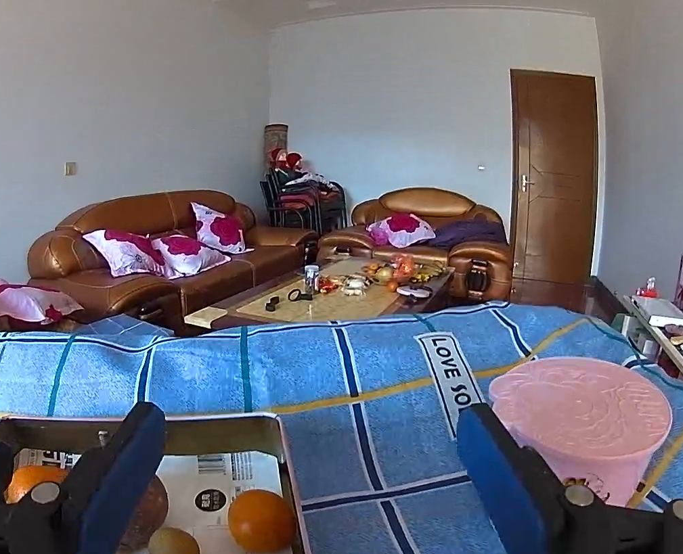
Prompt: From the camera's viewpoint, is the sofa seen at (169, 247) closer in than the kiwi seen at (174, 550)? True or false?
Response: false

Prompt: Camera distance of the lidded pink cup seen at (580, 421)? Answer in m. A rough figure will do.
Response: about 0.17 m

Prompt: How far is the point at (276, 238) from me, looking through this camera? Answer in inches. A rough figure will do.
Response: about 134 in

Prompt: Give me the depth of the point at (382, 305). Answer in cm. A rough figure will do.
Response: about 164 cm

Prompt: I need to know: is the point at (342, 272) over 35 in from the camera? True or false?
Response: true

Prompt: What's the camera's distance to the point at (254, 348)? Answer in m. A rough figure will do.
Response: about 0.32 m

